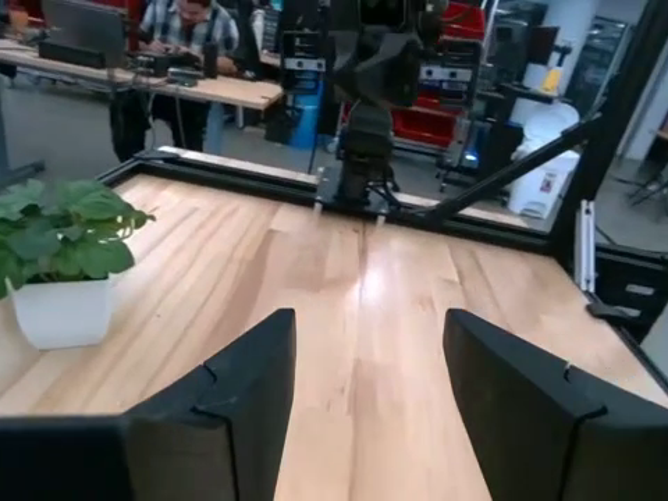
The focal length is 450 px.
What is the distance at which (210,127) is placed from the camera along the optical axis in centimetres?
241.1

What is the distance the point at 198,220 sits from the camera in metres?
0.644

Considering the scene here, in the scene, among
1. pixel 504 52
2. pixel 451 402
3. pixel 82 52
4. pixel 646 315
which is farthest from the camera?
pixel 504 52

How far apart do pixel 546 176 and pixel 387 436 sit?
369.4cm

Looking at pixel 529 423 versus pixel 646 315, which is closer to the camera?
pixel 529 423

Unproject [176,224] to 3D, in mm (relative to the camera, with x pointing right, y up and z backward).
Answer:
(-217, 35, -616)

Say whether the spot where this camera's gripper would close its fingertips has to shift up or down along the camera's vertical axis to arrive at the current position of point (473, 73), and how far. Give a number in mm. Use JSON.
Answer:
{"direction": "up", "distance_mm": 171}

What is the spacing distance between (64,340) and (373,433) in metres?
0.263

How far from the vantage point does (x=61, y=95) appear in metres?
4.425

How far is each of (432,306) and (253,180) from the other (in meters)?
0.421

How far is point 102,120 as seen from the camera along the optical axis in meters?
3.938

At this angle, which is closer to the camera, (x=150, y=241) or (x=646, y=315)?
(x=150, y=241)

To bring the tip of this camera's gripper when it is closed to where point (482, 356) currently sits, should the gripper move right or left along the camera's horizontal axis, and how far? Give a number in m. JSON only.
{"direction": "right", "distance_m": 0.018}

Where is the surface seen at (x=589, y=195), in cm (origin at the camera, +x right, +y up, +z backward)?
(41.3, 8.9, -72.7)

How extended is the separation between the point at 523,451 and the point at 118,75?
7.646ft

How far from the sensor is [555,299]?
0.636 meters

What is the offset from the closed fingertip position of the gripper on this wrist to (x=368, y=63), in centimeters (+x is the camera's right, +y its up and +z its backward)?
(1.7, 16.6, -24.2)

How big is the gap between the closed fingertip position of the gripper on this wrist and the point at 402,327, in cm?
39.8

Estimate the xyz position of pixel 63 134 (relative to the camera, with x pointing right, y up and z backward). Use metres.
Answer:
(-2.089, 0.896, -3.447)

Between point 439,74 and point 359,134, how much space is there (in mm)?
314

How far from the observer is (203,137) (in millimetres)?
2456

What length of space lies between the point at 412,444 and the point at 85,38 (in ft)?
7.866

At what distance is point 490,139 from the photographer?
12.724 feet

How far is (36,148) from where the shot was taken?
3.077 meters

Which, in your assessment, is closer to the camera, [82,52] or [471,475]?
[471,475]

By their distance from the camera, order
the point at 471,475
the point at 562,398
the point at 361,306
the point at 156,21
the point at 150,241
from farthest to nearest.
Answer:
the point at 156,21 > the point at 150,241 > the point at 361,306 > the point at 471,475 > the point at 562,398

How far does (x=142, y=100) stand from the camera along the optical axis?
85.29 inches
